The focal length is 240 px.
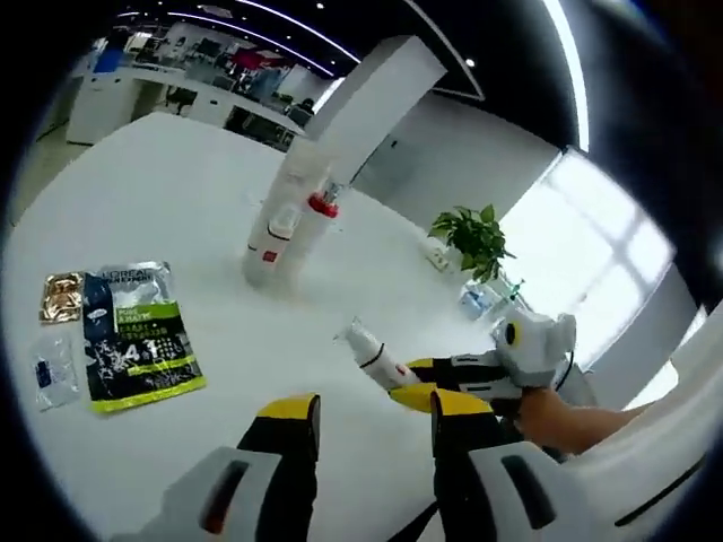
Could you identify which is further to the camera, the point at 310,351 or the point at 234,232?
the point at 234,232

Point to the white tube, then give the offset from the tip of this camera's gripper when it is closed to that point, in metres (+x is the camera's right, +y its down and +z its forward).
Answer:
(373,352), offset (0.004, 0.013, 0.092)

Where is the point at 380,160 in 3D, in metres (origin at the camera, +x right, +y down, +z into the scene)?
(0.129, -1.919, 3.324)

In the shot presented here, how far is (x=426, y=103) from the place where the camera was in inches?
114.79

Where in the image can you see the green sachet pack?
(130, 343)

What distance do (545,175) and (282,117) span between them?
10.007 feet

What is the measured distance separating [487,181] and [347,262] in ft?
8.477

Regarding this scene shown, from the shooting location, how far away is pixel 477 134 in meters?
2.425

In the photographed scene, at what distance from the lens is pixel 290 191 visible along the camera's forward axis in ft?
0.825

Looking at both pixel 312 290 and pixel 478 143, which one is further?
pixel 478 143

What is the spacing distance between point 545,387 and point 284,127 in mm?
2627

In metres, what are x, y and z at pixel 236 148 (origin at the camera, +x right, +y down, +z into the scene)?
(-0.429, -0.435, 0.576)

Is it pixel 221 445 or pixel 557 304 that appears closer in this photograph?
pixel 221 445

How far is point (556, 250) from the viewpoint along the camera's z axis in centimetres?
183.9

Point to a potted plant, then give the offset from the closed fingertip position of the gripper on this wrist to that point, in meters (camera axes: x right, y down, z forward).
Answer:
[475, 237], offset (0.436, -0.250, 0.797)

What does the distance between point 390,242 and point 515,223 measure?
2.023 m

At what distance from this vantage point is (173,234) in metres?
0.232

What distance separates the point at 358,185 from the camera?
139.24 inches

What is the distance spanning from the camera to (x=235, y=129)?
7.162 feet

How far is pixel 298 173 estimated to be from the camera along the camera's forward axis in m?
0.243
